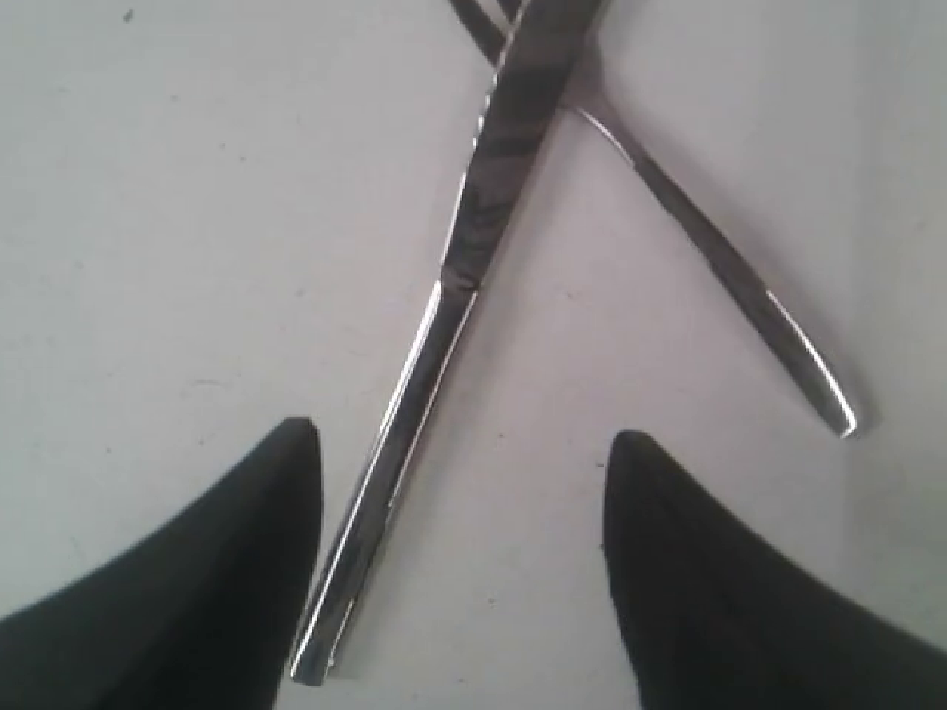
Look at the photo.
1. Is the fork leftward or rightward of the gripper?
right
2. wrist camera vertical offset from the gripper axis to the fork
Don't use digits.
up by sixty millimetres
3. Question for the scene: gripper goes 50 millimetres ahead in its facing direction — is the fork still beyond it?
yes
